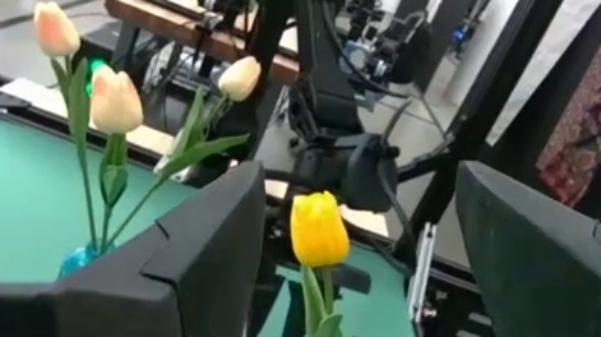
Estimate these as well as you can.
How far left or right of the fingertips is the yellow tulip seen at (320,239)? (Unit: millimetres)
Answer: left by 11
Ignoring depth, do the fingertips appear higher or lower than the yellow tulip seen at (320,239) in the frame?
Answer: higher
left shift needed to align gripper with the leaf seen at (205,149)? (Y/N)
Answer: Y
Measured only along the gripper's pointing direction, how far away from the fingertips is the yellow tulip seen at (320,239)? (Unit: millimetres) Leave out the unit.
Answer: 158
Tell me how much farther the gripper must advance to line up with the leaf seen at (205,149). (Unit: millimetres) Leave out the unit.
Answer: 355
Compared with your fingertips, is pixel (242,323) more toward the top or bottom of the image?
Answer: bottom
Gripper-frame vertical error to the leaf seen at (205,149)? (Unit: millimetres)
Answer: down by 161
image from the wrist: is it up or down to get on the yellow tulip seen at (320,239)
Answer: down
